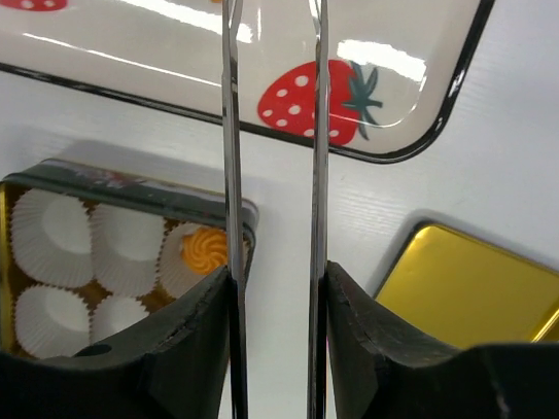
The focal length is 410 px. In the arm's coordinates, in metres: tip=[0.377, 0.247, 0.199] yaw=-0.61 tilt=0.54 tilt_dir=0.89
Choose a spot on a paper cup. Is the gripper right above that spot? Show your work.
Paper cup: at (49, 227)
Spot straight below the gripper: (278, 172)
Offset right in the picture ≈ -0.178 m
Offset up in the picture ≈ -0.037 m
Picture right, in the arm's axes = (cos(yaw), sin(yaw)) = (cos(-0.61), sin(-0.61)) = (0.820, -0.573)
Picture up, in the arm's axes = (-sin(yaw), cos(yaw)) = (0.573, 0.820)
Move = offset right × picture right + offset up × picture up = -0.178 × (0.820, -0.573) + (-0.037) × (0.573, 0.820) = (-0.167, 0.072) m
New position = tip + move = (0.377, 0.247) + (-0.167, 0.072) = (0.210, 0.319) m
Length of the move = √((-0.167)² + 0.072²) = 0.182 m
Lined up (within 0.02 m)? 0.182 ≥ 0.02, so no
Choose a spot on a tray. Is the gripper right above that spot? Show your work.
Tray: at (134, 39)
Spot straight below the gripper: (278, 172)
Offset right in the picture ≈ -0.091 m
Offset up in the picture ≈ 0.094 m
Picture right, in the arm's axes = (cos(yaw), sin(yaw)) = (cos(-0.61), sin(-0.61)) = (0.820, -0.573)
Picture up, in the arm's axes = (-sin(yaw), cos(yaw)) = (0.573, 0.820)
Move = offset right × picture right + offset up × picture up = -0.091 × (0.820, -0.573) + 0.094 × (0.573, 0.820) = (-0.021, 0.129) m
New position = tip + move = (0.377, 0.247) + (-0.021, 0.129) = (0.356, 0.376) m
Length of the move = √((-0.021)² + 0.129²) = 0.131 m
Lined up (within 0.02 m)? 0.131 ≥ 0.02, so no
